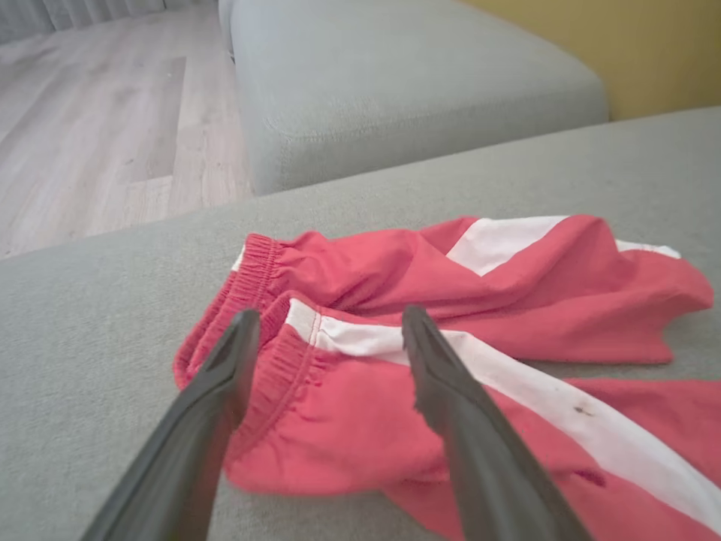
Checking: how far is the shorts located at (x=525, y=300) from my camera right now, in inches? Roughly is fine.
8
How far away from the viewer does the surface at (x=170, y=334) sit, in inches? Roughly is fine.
9
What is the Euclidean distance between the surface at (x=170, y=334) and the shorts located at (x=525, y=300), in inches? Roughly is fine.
8
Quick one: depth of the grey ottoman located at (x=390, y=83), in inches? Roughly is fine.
22
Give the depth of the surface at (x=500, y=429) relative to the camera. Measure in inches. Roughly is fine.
3
